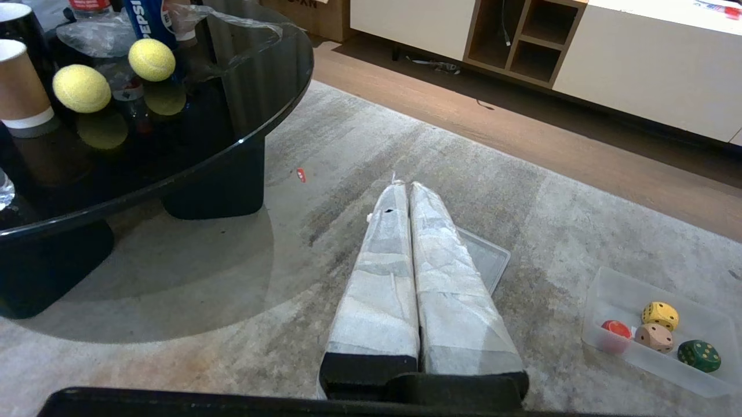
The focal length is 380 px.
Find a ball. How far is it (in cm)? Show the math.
Pixel: (81, 87)
Endpoints: (71, 109), (92, 68)
Size in the image = √((92 - 71)² + (109 - 68)²) = 46 px
Real size ≈ 6.5 cm
Depth = focal length × real size / size in the image = 380 × 6.5 / 46 = 53.7 cm
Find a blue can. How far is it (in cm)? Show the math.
Pixel: (153, 21)
Endpoints: (134, 30), (169, 17)
Size in the image = √((169 - 134)² + (30 - 17)²) = 37 px
Real size ≈ 6.3 cm
Depth = focal length × real size / size in the image = 380 × 6.3 / 37 = 64.7 cm
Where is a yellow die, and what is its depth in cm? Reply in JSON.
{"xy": [658, 313], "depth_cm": 80.5}
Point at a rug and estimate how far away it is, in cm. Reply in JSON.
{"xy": [199, 313], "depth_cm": 79.7}
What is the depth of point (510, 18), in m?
1.470
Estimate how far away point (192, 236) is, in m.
0.943
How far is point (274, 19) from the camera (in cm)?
85.5
